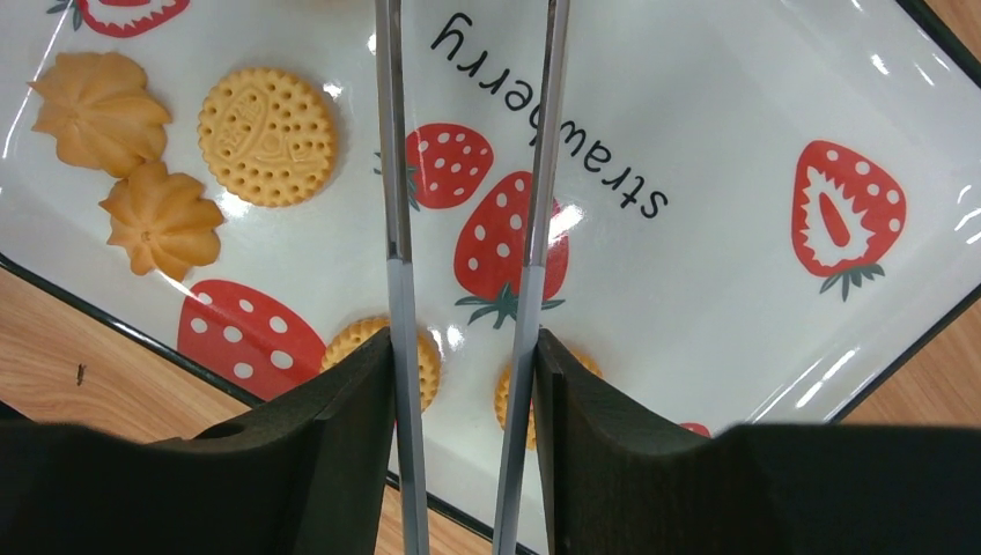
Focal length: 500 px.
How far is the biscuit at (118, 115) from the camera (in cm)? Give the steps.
True size ≈ 4.4 cm
Endpoints: (38, 115), (169, 115)
Size in the image = 169 - 38 = 131 px
Distance from the camera = focal length · true size / size in the image = 500 · 4.4 / 131 = 16.8 cm
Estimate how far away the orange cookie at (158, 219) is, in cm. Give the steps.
True size ≈ 3.9 cm
Endpoints: (129, 175), (190, 267)
Size in the image = √((190 - 129)² + (267 - 175)²) = 110 px
Distance from the camera = focal length · true size / size in the image = 500 · 3.9 / 110 = 17.7 cm
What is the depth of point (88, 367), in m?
0.213
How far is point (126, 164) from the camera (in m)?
0.180
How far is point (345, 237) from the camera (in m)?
0.196
